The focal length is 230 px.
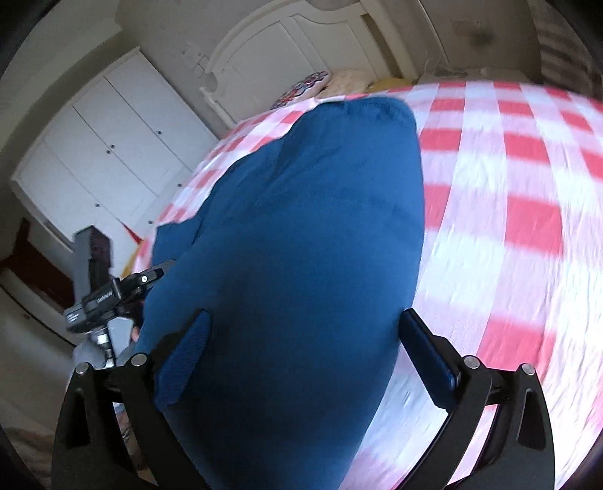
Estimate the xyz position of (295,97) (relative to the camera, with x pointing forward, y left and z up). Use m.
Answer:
(0.903, 0.041, 0.693)

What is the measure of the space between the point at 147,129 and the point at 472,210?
2.11 m

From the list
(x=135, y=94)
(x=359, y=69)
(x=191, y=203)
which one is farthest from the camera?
(x=135, y=94)

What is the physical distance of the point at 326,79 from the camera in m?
0.88

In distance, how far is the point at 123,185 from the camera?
1.37 m

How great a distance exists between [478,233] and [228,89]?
1802 millimetres

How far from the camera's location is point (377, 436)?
0.388 ft

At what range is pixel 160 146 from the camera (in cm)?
151.9

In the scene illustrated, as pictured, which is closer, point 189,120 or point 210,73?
point 210,73

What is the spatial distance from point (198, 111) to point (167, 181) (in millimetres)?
705

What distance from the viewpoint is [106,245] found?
24.8 centimetres

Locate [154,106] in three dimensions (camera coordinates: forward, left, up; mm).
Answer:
(1366, 1257, 1188)

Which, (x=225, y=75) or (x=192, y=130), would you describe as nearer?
(x=225, y=75)

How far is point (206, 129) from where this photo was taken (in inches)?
69.52

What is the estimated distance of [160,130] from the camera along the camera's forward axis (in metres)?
1.48

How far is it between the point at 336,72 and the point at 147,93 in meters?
1.58

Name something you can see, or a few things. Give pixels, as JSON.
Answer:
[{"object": "red-and-white checked bedspread", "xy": [509, 189]}, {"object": "blue padded jacket", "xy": [302, 234]}]

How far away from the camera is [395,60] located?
2.364 ft
